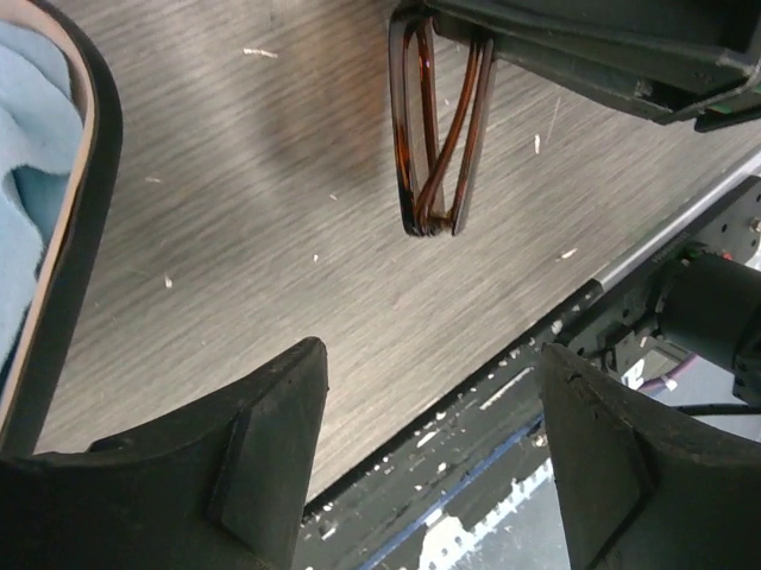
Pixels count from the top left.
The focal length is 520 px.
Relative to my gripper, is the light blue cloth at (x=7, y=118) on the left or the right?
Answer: left
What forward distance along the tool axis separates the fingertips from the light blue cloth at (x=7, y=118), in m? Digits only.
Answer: 0.007
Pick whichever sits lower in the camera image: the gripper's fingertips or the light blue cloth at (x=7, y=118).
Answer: the gripper's fingertips
